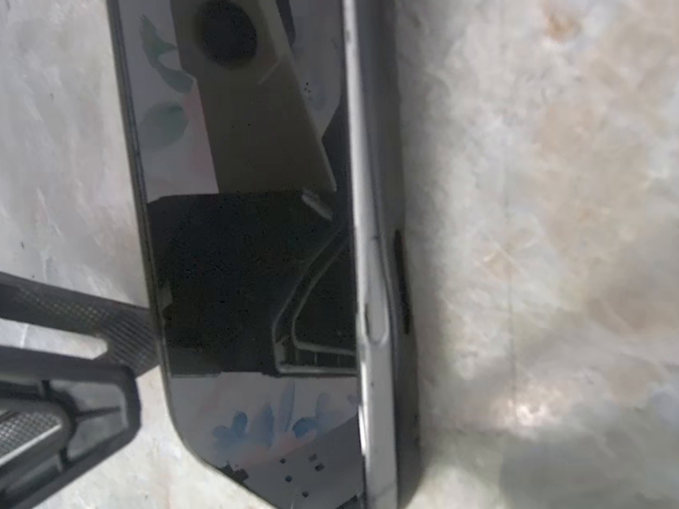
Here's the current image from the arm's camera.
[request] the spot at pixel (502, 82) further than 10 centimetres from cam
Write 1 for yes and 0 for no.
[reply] 0
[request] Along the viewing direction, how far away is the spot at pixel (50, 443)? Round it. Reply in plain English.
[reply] The distance from the camera to the spot at pixel (50, 443) comes out to 11 centimetres.
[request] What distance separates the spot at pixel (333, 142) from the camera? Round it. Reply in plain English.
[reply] The spot at pixel (333, 142) appears at a camera distance of 9 centimetres.
